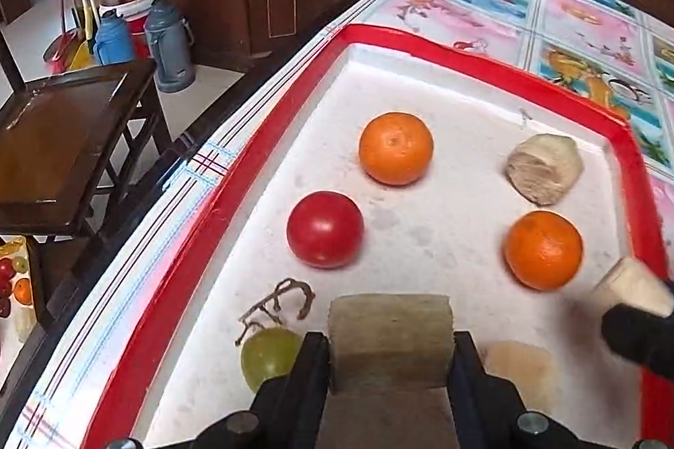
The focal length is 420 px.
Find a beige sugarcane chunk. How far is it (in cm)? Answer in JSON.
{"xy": [389, 342], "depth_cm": 10.1}
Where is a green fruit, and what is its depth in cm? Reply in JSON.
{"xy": [269, 351], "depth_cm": 12.9}
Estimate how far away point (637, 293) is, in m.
0.123
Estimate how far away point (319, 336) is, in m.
0.109
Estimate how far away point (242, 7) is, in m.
1.201
